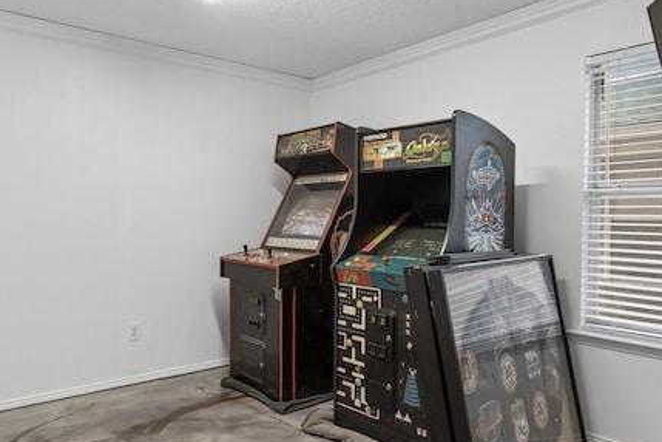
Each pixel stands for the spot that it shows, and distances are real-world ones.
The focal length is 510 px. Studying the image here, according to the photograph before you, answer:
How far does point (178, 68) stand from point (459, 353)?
2.98 meters

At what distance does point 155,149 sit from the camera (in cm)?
371

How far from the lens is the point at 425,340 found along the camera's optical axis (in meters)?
2.04

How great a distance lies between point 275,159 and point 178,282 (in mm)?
1234

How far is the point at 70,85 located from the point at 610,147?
3338 mm

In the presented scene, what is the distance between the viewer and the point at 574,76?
10.1ft

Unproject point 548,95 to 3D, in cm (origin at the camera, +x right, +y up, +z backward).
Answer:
(126, 74, -318)

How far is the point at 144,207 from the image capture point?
3.65 m

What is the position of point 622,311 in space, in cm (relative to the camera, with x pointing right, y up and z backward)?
(155, -49, -294)

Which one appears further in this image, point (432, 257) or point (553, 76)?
point (553, 76)

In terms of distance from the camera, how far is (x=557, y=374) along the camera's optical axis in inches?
109

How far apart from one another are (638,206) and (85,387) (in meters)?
3.55

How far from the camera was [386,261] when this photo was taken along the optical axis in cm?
276

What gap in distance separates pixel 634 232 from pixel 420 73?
1.78 metres

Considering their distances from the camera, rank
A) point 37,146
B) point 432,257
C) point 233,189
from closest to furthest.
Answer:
1. point 432,257
2. point 37,146
3. point 233,189

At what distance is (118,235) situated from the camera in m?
3.51

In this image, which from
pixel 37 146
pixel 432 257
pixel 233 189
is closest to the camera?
pixel 432 257

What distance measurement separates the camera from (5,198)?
9.87 ft

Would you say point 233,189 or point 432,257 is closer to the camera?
point 432,257

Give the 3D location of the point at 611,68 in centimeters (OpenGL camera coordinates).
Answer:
(149, 82, -295)

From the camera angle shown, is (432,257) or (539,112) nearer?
(432,257)

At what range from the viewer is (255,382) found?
345 centimetres

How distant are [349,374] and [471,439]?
1.00m
